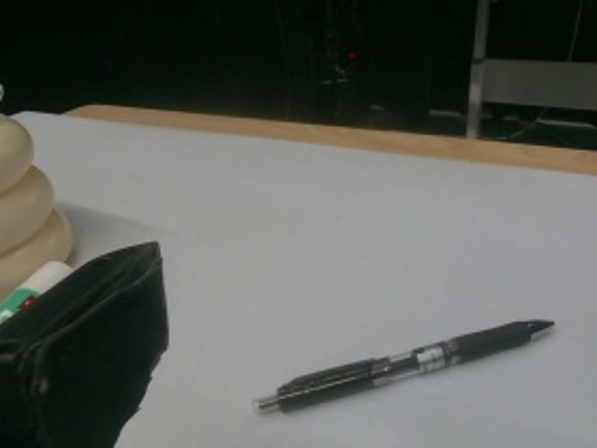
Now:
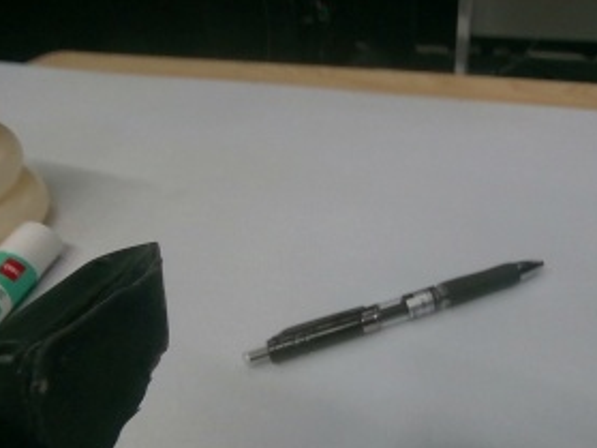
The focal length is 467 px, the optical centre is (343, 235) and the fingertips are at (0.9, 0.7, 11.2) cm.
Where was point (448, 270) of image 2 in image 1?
[458, 326]
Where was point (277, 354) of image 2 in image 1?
[286, 403]
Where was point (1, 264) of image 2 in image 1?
[22, 301]
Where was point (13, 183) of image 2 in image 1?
[42, 223]
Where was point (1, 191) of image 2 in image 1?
[29, 231]
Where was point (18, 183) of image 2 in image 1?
[46, 224]
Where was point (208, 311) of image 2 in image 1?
[220, 357]
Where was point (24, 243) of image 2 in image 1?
[46, 281]
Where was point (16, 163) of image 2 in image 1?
[46, 206]
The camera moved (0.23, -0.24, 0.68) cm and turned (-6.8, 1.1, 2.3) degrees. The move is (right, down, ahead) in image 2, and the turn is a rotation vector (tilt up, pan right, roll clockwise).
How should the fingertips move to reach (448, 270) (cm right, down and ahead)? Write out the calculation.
Same point in image 1: (458, 326)
Lens distortion: small
With the camera's turn undone = (458, 326) rotated by (6.8, -1.1, -2.3) degrees = (449, 265)
Shift in y = 265 - 270 = -5 px, too small to triangulate
Depth ≈ 24.1 cm
Right of the camera = (x - centre x) · depth / focal length = (448 - 343) · 24.1 / 467 = 5.4 cm
Down from the camera = (y - centre y) · depth / focal length = (270 - 235) · 24.1 / 467 = 1.8 cm
From the fingertips = (right, down, depth) - fingertips = (5.4, 1.8, 24.1) - (0.9, 0.7, 11.2) = (4.5, 1.1, 12.9) cm
Would closing now pinch that exact spot? no
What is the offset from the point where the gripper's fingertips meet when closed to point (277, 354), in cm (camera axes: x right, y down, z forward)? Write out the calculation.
Same point in image 1: (286, 403)
Lens distortion: small
With the camera's turn undone = (286, 403) rotated by (6.8, -1.1, -2.3) degrees = (284, 345)
Shift in y = 345 - 354 = -9 px, too small to triangulate
Depth ≈ 20.3 cm
Right of the camera = (x - centre x) · depth / focal length = (277 - 343) · 20.3 / 467 = -2.9 cm
Down from the camera = (y - centre y) · depth / focal length = (354 - 235) · 20.3 / 467 = 5.2 cm
From the fingertips = (right, down, depth) - fingertips = (-2.9, 5.2, 20.3) - (0.9, 0.7, 11.2) = (-3.8, 4.5, 9.1) cm
Would closing now pinch that exact spot? no
